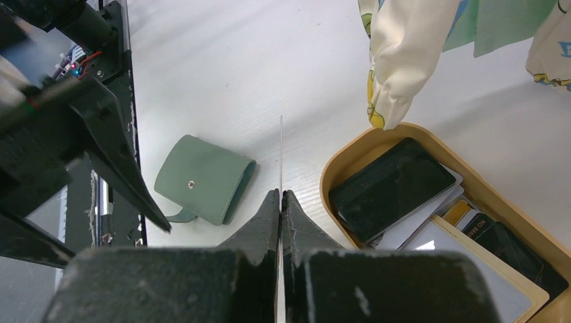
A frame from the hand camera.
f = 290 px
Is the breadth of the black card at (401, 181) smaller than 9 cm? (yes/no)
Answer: Yes
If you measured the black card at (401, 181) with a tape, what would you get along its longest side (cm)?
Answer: 8.6
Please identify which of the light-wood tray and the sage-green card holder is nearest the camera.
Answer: light-wood tray
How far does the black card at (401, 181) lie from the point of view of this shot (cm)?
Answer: 23.2
